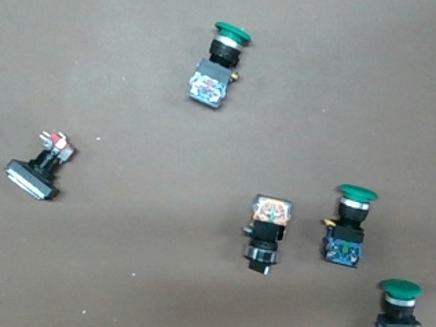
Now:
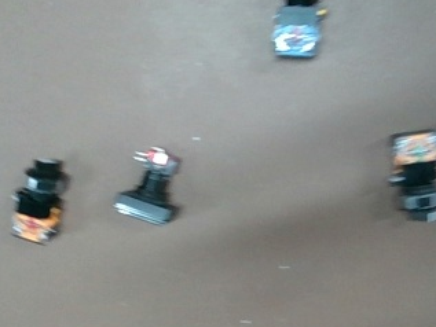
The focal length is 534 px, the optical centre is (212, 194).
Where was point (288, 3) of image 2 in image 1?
[210, 58]
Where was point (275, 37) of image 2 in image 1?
[192, 81]
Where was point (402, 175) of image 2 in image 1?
[251, 227]
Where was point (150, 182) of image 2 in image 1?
[45, 160]
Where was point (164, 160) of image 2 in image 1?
[62, 145]
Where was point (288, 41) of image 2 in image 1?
[199, 88]
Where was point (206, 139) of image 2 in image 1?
[107, 142]
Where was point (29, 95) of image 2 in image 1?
out of view
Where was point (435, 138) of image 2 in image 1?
[288, 207]
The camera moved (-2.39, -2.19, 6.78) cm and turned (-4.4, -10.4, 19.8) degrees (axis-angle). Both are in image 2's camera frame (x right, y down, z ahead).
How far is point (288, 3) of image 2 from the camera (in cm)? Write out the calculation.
Match in image 1: (210, 58)
Lens distortion: small
With the camera's turn undone = (210, 58) rotated by (4.4, 10.4, -19.8) degrees = (252, 5)
Disparity in x = 252 - 288 = -36 px
Pixels from centre = 252 - 212 = 40 px
Depth = (focal length · move right - pixels from centre · move ahead) / disparity = (534 · (-2.39) - 40 · 6.78) / (-36) = (-1276.26 - 271.2) / (-36) = -1547.46 / (-36) = 43.0 cm
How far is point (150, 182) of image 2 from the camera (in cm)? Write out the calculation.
Match in image 1: (45, 160)
Lens distortion: small
With the camera's turn undone = (45, 160) rotated by (4.4, 10.4, -19.8) degrees = (136, 162)
Disparity in y = 162 - 182 = -20 px
Pixels from centre = 162 - 194 = -32 px
Depth = (focal length · move down - pixels from centre · move ahead) / disparity = (534 · (-2.19) - (-32) · 6.78) / (-20) = (-1169.46 - (-216.96)) / (-20) = -952.5 / (-20) = 47.6 cm
